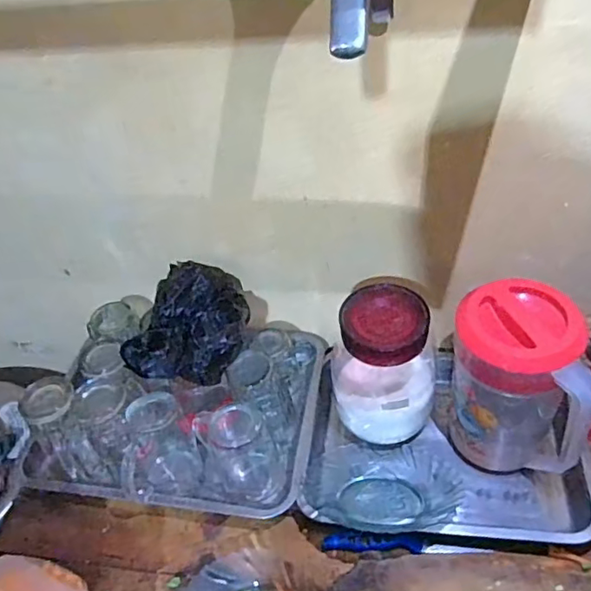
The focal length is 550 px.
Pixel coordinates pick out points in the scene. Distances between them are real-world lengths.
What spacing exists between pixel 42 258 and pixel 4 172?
0.505ft

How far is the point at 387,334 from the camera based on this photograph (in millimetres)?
624

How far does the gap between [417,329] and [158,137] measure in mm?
377

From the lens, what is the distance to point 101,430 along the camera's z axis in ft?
2.313

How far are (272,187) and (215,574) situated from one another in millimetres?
459

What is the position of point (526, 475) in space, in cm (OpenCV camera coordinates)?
(28.9, 22.5, 68.7)

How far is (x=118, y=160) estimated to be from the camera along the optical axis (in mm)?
691

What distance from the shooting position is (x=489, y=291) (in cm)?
60.2

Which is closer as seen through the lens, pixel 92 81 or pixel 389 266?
pixel 92 81

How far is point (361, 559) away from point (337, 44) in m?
0.539

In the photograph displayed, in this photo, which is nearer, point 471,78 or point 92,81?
point 471,78

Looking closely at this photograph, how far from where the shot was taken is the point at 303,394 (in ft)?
2.610

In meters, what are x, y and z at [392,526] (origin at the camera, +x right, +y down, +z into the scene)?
(0.108, 0.256, 0.608)

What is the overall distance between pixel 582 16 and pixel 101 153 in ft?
1.752

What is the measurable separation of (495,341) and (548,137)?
21.7 centimetres

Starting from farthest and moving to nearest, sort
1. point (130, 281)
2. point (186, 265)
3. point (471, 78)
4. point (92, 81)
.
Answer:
point (130, 281)
point (186, 265)
point (92, 81)
point (471, 78)

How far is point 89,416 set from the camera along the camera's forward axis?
2.296ft

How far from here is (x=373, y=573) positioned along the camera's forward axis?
2.006ft

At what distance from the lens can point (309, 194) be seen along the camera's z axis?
0.687 meters

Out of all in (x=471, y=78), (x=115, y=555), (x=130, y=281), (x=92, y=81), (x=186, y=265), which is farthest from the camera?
(x=130, y=281)

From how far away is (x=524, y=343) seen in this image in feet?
1.807

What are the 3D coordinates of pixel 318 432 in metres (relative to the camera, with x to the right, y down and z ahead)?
(0.032, 0.188, 0.755)

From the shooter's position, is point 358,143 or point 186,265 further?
point 186,265
